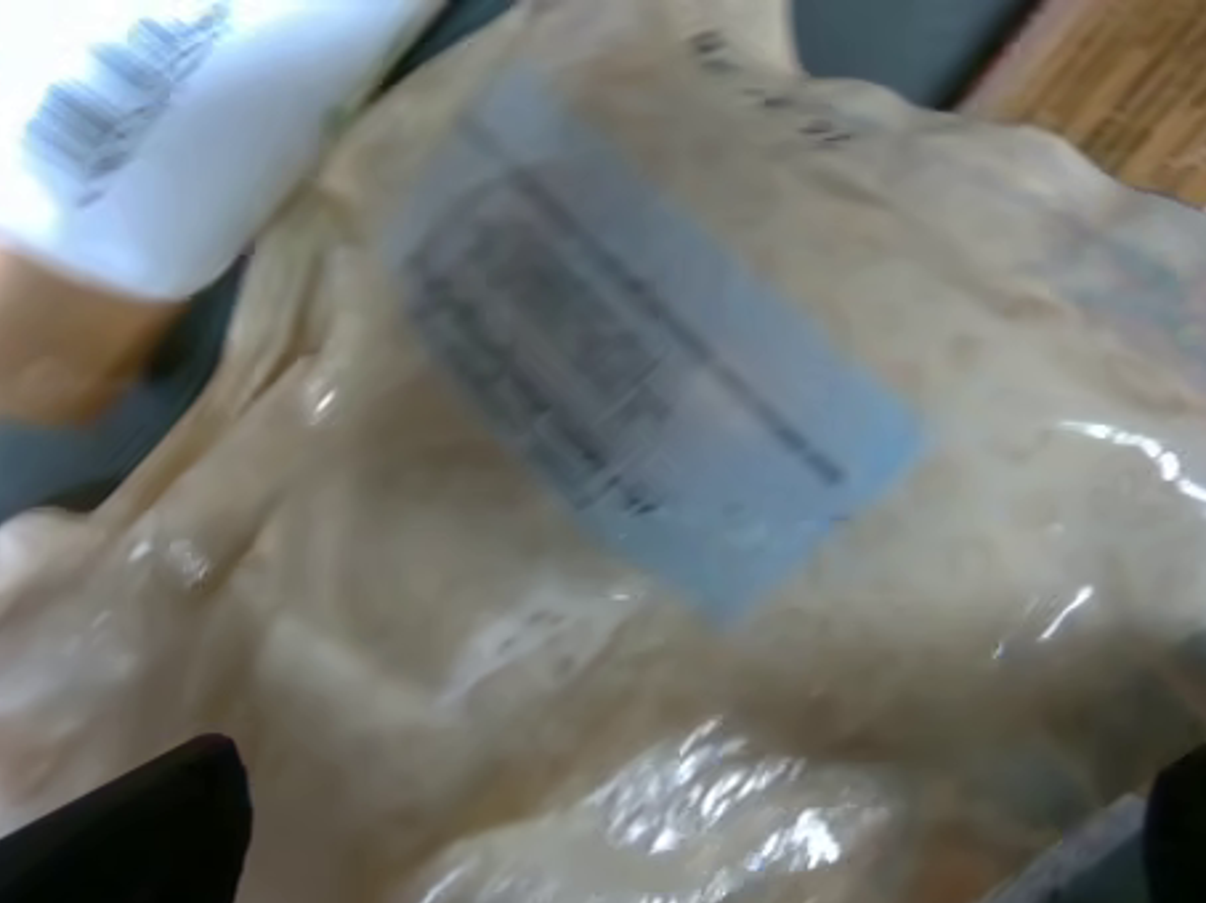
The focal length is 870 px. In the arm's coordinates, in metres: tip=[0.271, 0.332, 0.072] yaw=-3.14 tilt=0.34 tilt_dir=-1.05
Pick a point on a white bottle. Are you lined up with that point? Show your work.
White bottle: pixel (126, 120)
Where the gripper would land: (678, 777)
Gap right in the picture ≈ -0.073 m
Gap up in the picture ≈ 0.075 m
Picture right, in the arm's axes = (cos(yaw), sin(yaw)) = (cos(-3.14), sin(-3.14)) = (-1.000, -0.002)
Picture up, in the arm's axes = (-sin(yaw), cos(yaw)) = (0.002, -1.000)
Move = gap right * picture right + gap up * picture up = -0.073 * (-1.000, -0.002) + 0.075 * (0.002, -1.000) = (0.073, -0.075) m
New position = tip + move = (0.271, 0.332) + (0.073, -0.075) = (0.344, 0.257) m
Length of the move = sqrt(0.073^2 + (-0.075)^2) = 0.105 m
Lined up (within 0.02 m)? 0.105 >= 0.02, so no
